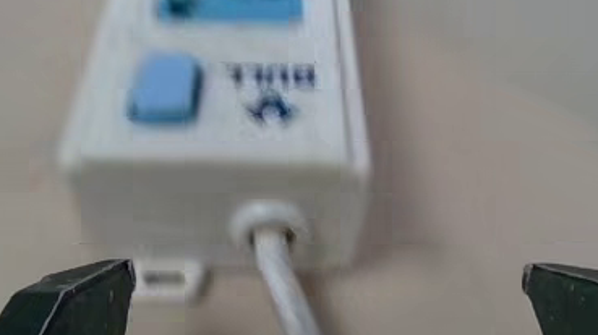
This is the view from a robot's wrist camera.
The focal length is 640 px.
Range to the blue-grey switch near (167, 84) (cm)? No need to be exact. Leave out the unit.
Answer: 12
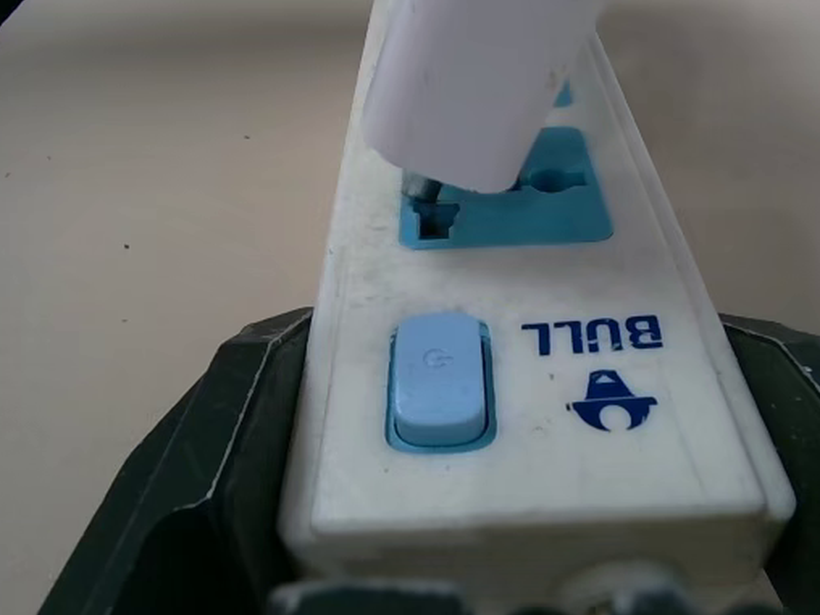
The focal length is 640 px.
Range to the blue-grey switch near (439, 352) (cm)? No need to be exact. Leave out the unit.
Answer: 8
